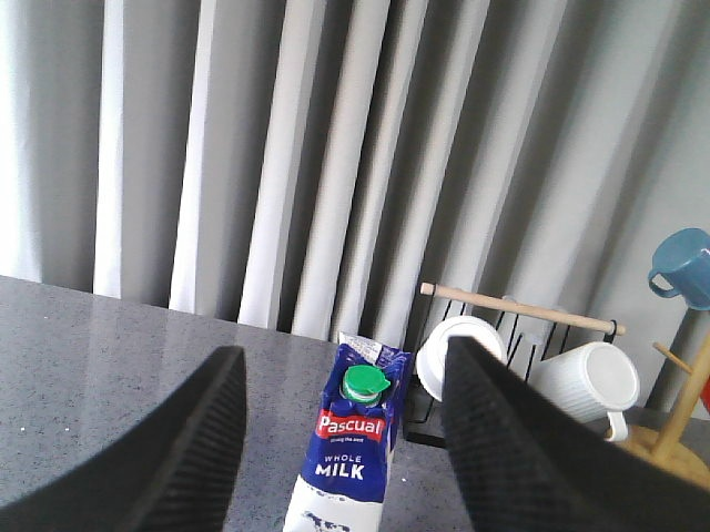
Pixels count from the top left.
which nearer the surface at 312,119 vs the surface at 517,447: The surface at 517,447
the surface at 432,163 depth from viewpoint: 0.750m
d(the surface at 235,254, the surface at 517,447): 0.787m
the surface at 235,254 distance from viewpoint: 0.839m
